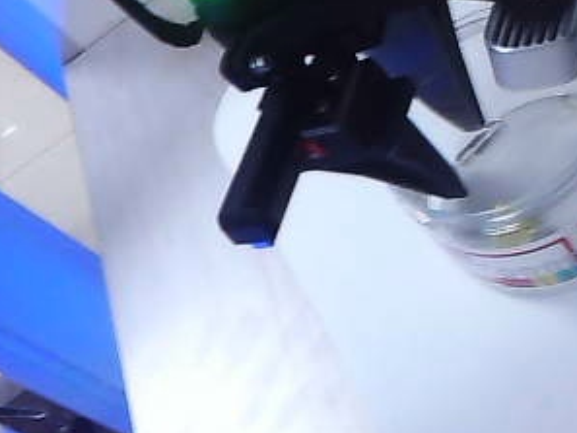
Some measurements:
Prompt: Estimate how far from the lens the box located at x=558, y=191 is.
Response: The camera is 300 mm from the box located at x=558, y=191.

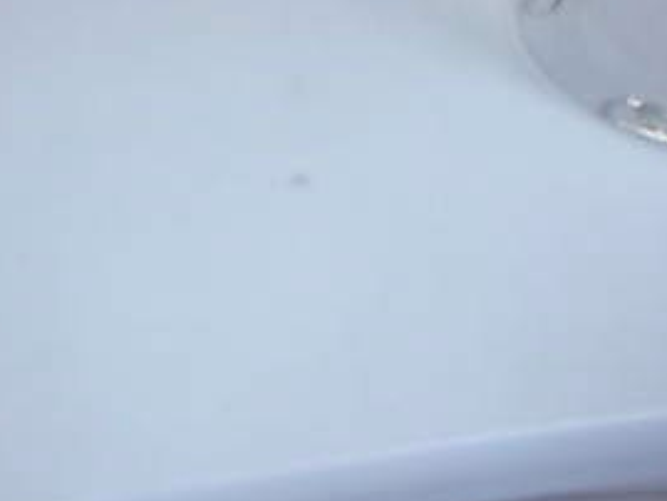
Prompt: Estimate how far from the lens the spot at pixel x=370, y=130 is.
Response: The camera is 216 mm from the spot at pixel x=370, y=130.

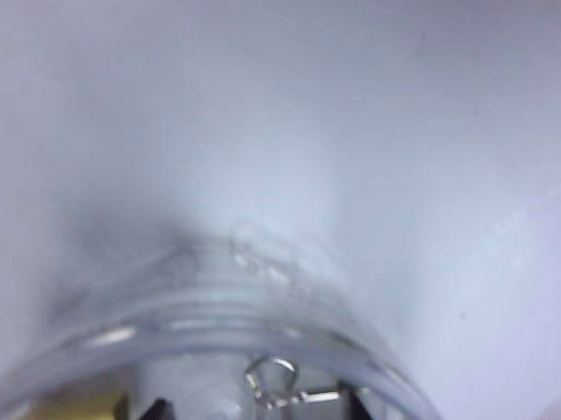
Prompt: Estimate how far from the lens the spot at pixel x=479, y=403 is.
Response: The camera is 146 mm from the spot at pixel x=479, y=403.

